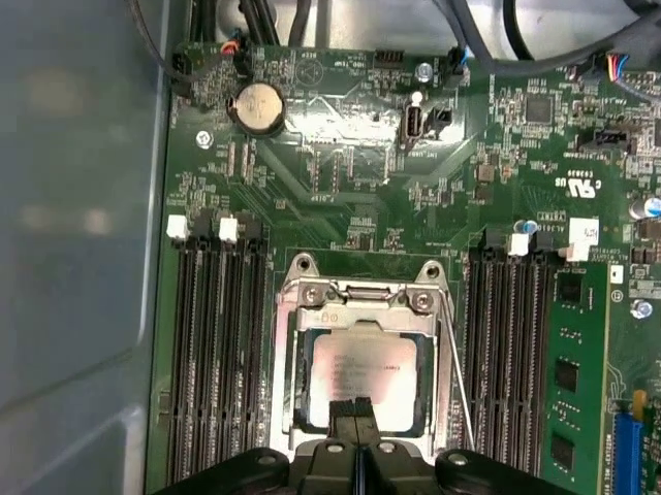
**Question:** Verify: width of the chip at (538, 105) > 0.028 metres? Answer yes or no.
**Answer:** no

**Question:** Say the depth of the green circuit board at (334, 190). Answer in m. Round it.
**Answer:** 0.18 metres

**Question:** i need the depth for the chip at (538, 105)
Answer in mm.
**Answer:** 180 millimetres

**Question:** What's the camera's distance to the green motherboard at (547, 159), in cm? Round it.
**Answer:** 18 centimetres

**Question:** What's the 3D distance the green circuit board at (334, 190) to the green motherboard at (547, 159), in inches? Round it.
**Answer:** 4 inches

